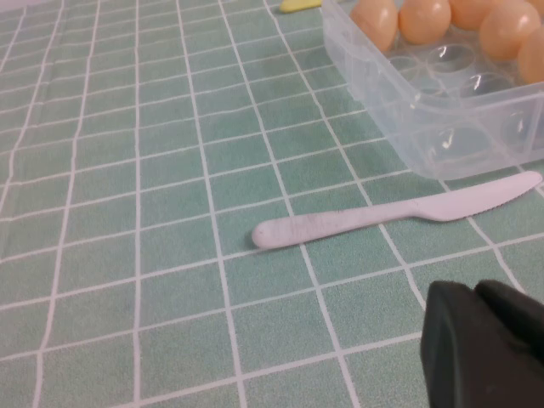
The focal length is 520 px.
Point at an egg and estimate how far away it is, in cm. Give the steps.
Position in the image: (423, 19)
Endpoints: (399, 22), (450, 22)
Size in pixels = 450 - 399 = 51 px
Actual size ≈ 4.0 cm
Distance from the camera = focal length * actual size / size in pixels = 520 * 4.0 / 51 = 40.8 cm
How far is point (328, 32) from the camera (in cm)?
43.1
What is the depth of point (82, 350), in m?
0.257
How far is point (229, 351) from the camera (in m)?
0.245
